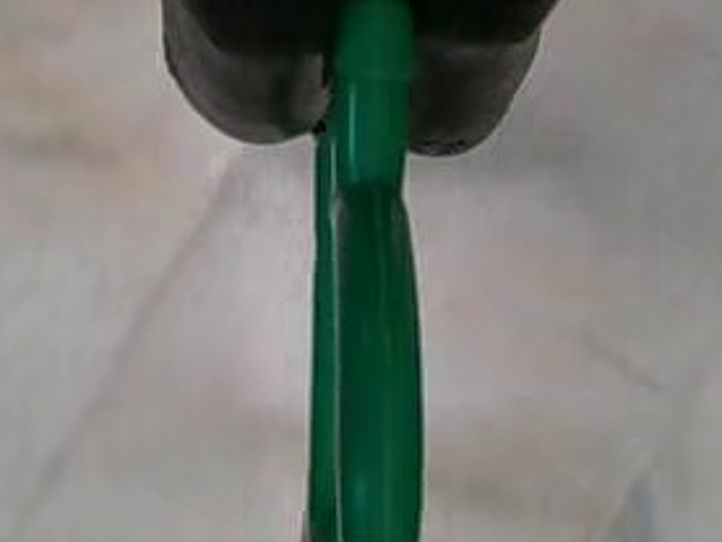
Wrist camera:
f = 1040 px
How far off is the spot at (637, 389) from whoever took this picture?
65.2 cm.
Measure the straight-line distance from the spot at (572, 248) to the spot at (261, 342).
19.9 cm.
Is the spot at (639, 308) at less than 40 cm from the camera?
No.
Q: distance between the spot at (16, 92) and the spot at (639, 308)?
40.2 cm.
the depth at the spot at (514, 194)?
62.9 cm.
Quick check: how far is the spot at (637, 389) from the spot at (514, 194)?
14.3 cm.
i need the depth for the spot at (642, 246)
63.5 cm.
